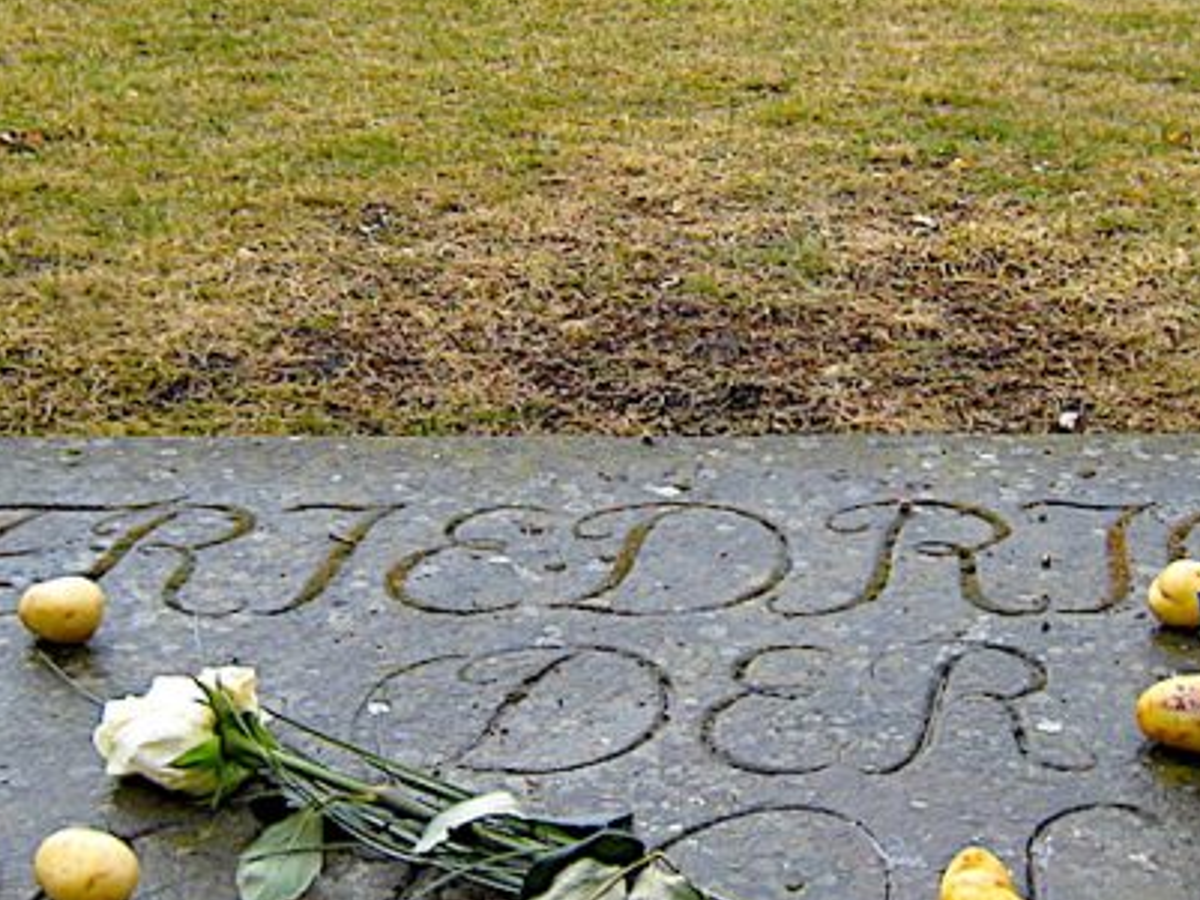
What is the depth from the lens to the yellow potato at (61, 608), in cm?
313.5
